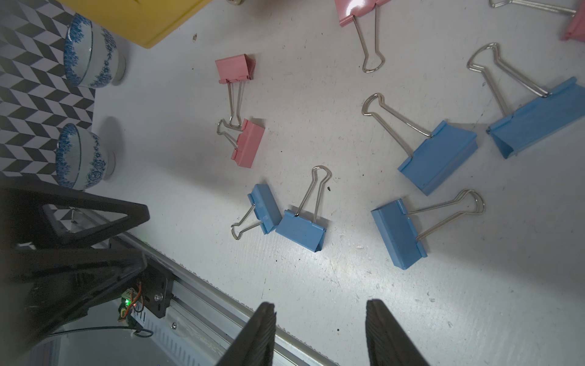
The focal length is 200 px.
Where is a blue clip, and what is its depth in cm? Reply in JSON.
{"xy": [443, 151], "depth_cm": 15.5}
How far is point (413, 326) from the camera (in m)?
0.171
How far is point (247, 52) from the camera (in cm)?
25.1
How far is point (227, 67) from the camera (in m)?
0.248
